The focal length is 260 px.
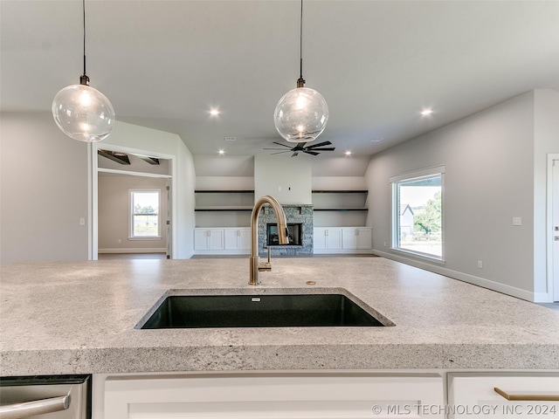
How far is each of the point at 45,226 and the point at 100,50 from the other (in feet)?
10.7

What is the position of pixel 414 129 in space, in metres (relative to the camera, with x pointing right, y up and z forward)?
(2.69, 1.59, 5.15)

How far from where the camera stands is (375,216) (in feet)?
25.1

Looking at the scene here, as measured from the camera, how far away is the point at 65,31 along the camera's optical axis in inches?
88.1

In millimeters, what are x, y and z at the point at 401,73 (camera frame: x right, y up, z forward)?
(1416, 1578, 2998)

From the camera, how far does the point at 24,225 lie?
13.6 ft

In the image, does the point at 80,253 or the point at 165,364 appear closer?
the point at 165,364

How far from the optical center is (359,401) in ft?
2.03

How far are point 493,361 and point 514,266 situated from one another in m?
4.14

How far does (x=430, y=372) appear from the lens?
0.64 meters

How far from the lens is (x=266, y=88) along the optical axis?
11.0 ft

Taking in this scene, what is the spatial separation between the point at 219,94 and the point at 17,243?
4.06 meters

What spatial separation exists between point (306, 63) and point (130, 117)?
3249mm

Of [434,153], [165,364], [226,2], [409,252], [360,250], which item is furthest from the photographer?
[360,250]

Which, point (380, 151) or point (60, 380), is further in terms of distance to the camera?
point (380, 151)

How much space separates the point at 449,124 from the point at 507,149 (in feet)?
4.09

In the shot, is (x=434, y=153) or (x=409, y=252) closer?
(x=434, y=153)

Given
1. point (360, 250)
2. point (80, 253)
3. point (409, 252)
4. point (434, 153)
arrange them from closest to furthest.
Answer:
point (80, 253) < point (434, 153) < point (409, 252) < point (360, 250)

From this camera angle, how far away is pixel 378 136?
565cm

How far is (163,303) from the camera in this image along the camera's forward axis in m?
1.05

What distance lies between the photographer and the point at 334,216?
8.30 m

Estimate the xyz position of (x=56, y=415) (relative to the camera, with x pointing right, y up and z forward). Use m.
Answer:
(-0.51, -0.47, 0.59)

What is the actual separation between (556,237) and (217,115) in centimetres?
516
